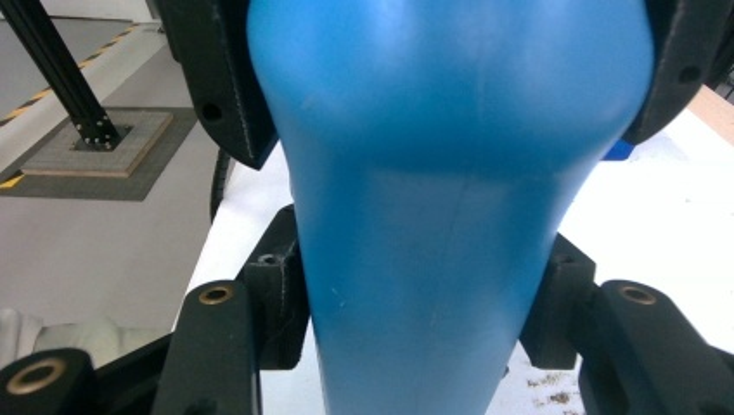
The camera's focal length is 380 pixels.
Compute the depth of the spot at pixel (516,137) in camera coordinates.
Its depth is about 0.041 meters.
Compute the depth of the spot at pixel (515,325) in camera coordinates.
Its depth is about 0.074 meters.
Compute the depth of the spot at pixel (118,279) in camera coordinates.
Its depth is about 1.132 meters.
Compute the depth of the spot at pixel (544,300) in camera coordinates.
Its depth is about 0.076 meters.
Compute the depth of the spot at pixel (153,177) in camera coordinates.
Its depth is about 1.483 meters.
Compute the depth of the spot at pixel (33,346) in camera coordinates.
Its depth is about 0.354 meters.
